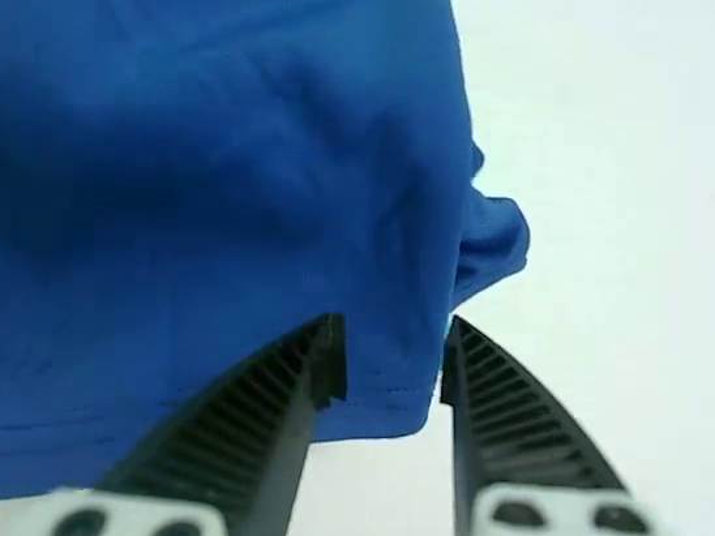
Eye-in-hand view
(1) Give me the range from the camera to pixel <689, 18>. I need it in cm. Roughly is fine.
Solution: 22 cm from the camera.
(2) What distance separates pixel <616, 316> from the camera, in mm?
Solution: Approximately 236 mm.
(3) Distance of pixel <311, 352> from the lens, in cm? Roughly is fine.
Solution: Pixel <311, 352> sits about 12 cm away.
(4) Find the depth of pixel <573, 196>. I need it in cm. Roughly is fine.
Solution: 22 cm.
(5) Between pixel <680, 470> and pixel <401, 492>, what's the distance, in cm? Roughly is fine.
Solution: ~13 cm
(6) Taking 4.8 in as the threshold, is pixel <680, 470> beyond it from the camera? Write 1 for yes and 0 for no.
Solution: 1
